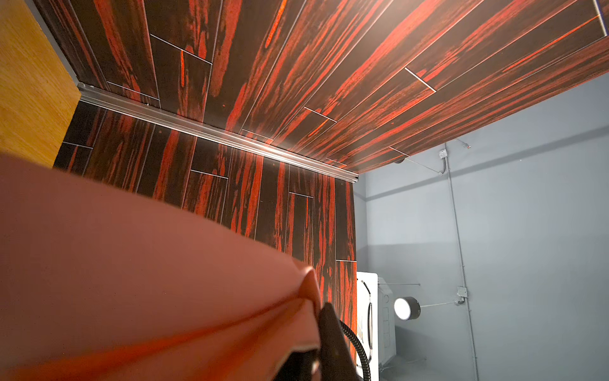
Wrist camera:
**Question:** How far does the camera sit from point (455,300)?
A) 3.8 ft
B) 7.7 ft
**Answer:** B

**Question:** How far does the camera sit from point (326,117)?
A) 1.3 ft
B) 4.9 ft
C) 3.1 ft
D) 2.0 ft
**Answer:** D

**Question:** How far does the camera sit from point (463,245)?
A) 4.3 ft
B) 25.4 ft
C) 14.1 ft
D) 7.8 ft
**Answer:** D

**Question:** How far does the camera sit from point (540,329)?
A) 1.6 ft
B) 3.0 ft
C) 6.0 ft
**Answer:** C

**Question:** How far does the camera sit from point (551,310)?
A) 5.8 ft
B) 3.4 ft
**Answer:** A

**Question:** How far does the camera sit from point (540,256)?
A) 20.0 ft
B) 11.1 ft
C) 3.4 ft
D) 6.2 ft
**Answer:** D

**Question:** For this image, determine the depth of point (120,169).
A) 0.9 ft
B) 1.9 ft
**Answer:** B

